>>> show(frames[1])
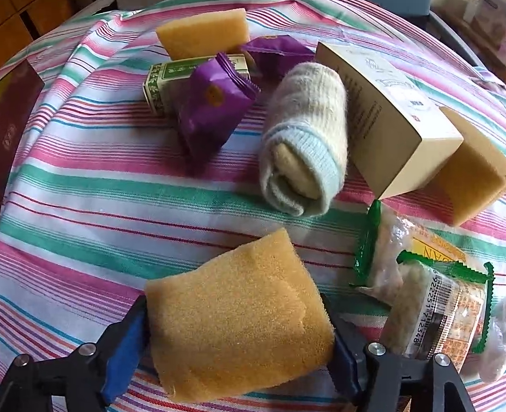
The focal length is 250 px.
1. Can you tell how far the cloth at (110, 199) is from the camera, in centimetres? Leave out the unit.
13.8
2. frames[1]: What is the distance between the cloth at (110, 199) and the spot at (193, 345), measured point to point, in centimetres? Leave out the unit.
10.6
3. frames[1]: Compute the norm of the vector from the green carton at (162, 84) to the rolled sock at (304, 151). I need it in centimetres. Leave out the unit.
11.4
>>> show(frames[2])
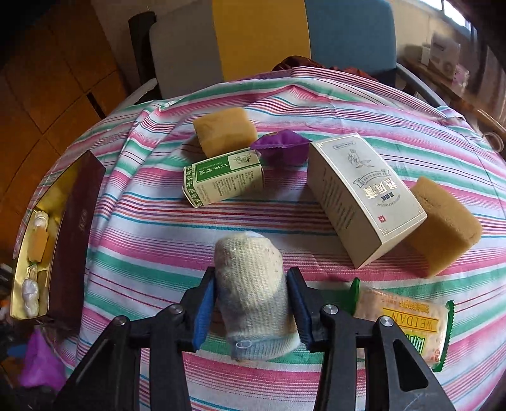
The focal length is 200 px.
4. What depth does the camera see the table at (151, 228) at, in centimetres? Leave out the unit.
18.2
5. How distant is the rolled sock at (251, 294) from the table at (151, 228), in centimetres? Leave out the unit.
14.0
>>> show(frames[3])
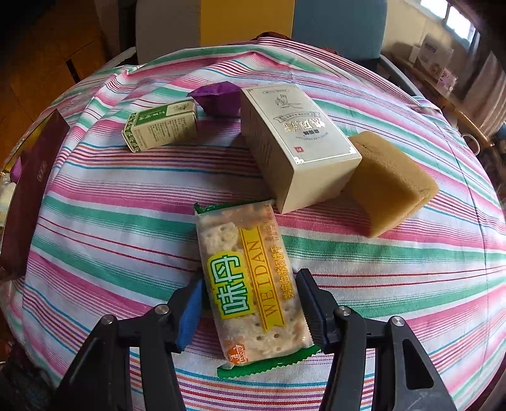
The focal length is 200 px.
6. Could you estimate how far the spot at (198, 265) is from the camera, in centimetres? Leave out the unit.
12.3
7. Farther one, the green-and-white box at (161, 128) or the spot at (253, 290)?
green-and-white box at (161, 128)
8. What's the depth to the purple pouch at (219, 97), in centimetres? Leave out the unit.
14.7
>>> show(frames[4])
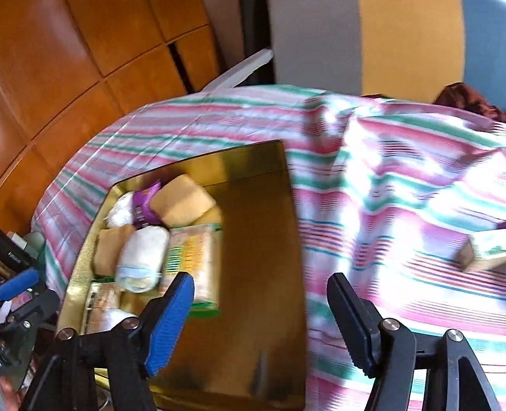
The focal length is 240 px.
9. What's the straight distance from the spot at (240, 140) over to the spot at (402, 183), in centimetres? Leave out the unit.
26.3
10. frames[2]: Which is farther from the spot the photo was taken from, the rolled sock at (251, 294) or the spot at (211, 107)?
spot at (211, 107)
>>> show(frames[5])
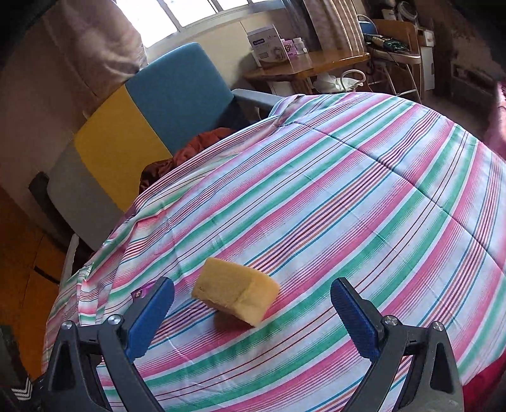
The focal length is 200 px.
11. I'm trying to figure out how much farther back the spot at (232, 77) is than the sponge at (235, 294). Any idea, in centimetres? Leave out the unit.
76.7
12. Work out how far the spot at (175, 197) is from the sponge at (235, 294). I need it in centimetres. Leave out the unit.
28.9
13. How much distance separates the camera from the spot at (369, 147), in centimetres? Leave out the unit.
25.6
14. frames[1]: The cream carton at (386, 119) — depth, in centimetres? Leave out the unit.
10.8
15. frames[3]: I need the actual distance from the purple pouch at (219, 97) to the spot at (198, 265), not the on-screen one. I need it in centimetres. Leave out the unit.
14.2
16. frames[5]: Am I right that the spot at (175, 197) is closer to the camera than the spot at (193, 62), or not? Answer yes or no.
Yes.
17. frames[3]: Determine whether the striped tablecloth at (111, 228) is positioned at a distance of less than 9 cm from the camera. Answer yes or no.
No.
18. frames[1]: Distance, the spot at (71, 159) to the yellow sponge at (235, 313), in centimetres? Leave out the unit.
16.9
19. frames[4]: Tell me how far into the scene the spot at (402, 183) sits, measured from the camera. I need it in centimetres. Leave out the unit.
24.9
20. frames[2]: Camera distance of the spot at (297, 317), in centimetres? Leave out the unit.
8.7
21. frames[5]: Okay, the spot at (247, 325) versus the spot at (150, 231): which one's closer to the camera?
spot at (247, 325)
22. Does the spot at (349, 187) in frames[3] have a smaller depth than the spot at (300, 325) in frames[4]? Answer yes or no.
Yes.
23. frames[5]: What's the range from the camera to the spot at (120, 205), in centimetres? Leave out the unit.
81.1
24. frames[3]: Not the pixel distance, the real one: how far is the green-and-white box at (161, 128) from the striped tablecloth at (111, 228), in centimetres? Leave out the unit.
9.9
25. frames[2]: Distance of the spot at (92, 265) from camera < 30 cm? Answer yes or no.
Yes.
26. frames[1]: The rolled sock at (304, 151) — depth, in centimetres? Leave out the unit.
9.2
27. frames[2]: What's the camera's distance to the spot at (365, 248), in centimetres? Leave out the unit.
11.4
